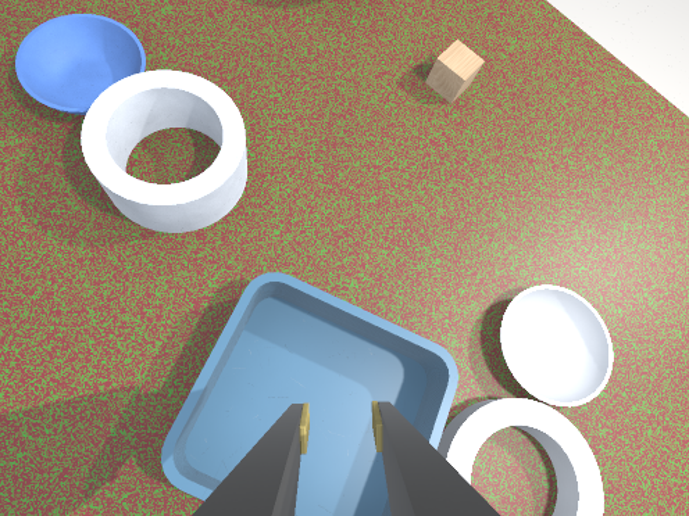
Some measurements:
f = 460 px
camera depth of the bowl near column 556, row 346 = 0.360m
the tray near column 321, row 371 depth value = 0.325m
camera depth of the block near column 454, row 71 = 0.396m
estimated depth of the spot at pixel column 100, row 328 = 0.313m
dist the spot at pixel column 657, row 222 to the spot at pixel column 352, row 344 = 0.305m
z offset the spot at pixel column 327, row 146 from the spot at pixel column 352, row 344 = 0.053m
